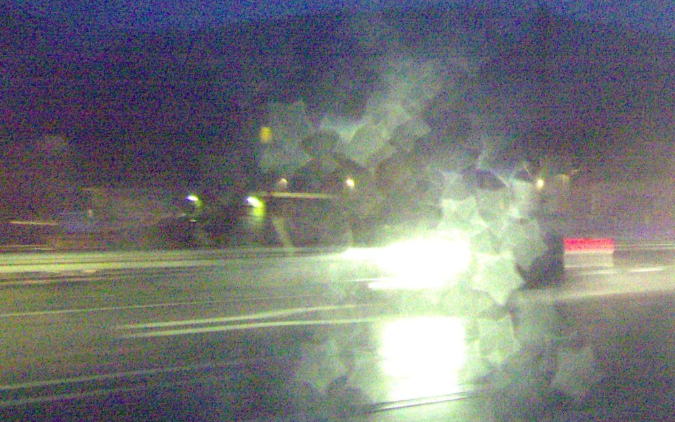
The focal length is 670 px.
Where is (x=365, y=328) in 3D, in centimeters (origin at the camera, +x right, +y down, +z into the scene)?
(37, 142, 848)

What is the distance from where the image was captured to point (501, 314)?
29.5ft

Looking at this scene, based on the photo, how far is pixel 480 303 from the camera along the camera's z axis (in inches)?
403

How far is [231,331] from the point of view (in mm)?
8396

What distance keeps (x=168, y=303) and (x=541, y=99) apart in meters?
20.1

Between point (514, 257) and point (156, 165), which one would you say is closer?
point (514, 257)

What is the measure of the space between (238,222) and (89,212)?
12.4 metres

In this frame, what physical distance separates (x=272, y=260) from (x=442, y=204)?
5080 cm

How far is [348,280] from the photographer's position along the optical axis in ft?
46.1

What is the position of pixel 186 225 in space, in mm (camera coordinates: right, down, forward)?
(-8448, 812, 40197)

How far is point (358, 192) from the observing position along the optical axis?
52486mm

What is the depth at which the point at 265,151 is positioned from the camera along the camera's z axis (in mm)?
56306

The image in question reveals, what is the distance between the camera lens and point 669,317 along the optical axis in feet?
28.7

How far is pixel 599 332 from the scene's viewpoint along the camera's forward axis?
773cm

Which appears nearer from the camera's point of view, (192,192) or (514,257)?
(514,257)

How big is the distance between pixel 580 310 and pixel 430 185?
177ft

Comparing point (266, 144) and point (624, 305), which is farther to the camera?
point (266, 144)

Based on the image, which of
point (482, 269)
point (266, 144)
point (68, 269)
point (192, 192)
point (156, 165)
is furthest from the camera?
point (266, 144)

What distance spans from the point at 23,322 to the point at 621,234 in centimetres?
1509

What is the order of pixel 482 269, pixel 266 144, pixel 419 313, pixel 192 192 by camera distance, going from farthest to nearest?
pixel 266 144 > pixel 192 192 > pixel 482 269 > pixel 419 313

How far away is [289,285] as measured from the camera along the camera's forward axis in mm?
13579

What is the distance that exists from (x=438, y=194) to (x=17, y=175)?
3451 cm

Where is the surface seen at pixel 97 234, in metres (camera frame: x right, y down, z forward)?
(-14.71, 1.39, 44.86)
